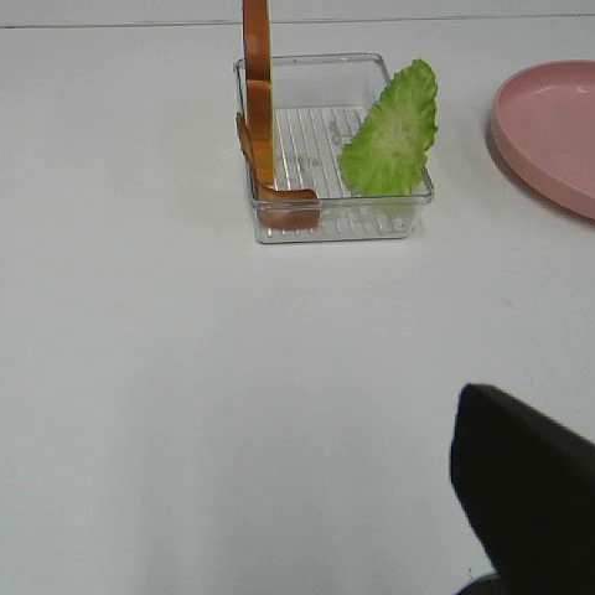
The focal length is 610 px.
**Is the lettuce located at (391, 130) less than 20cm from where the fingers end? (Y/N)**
N.

